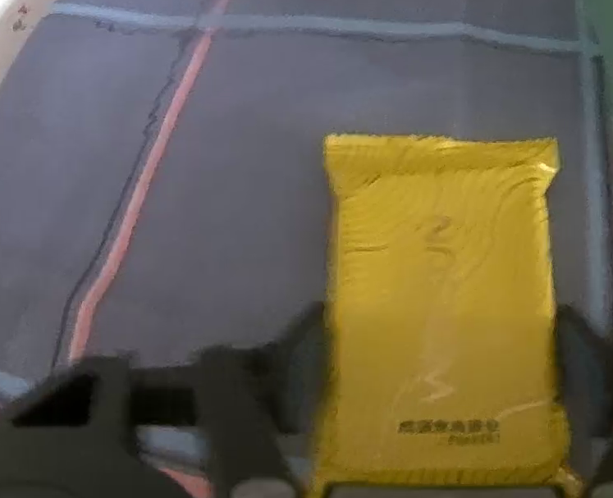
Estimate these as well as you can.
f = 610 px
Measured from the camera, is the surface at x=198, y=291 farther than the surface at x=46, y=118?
no

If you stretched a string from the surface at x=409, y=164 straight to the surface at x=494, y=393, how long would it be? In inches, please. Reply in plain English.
Approximately 2.5 inches.

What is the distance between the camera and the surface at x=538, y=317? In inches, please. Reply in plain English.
Roughly 5.1 inches from the viewpoint.

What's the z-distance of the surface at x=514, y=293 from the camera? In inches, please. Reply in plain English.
Estimated at 5.3 inches.

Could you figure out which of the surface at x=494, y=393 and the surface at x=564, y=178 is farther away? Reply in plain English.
The surface at x=564, y=178 is the more distant one.

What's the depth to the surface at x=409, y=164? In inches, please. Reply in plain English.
The surface at x=409, y=164 sits about 6.2 inches away.

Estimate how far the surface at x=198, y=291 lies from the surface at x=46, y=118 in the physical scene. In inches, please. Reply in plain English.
Looks like 4.3 inches.

